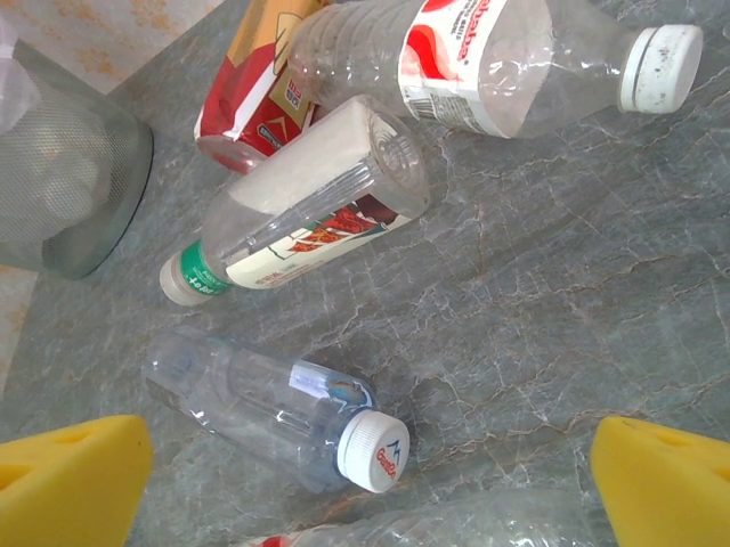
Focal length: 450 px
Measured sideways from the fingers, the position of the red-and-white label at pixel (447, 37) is 0.036 m right.
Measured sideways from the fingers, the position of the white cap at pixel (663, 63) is 0.108 m right.
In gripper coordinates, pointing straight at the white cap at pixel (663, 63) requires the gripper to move up.
